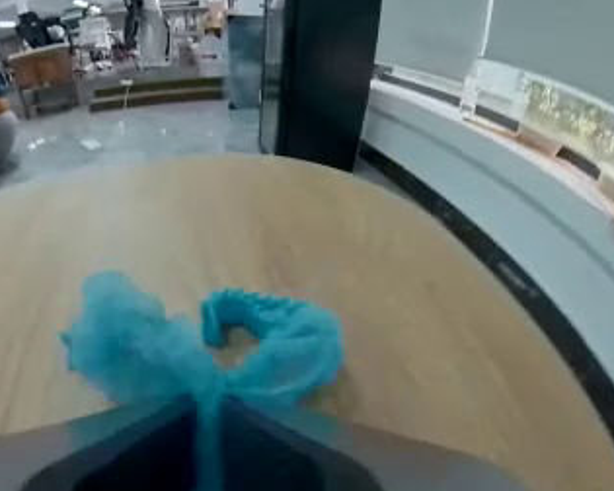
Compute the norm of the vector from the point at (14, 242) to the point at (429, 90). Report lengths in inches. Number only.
68.4

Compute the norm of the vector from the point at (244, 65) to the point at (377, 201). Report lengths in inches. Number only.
98.2

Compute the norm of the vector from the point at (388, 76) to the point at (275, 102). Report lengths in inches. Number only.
35.5

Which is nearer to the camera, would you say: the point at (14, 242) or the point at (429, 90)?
point at (14, 242)

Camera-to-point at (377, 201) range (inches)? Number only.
10.4

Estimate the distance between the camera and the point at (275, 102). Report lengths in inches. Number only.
46.9

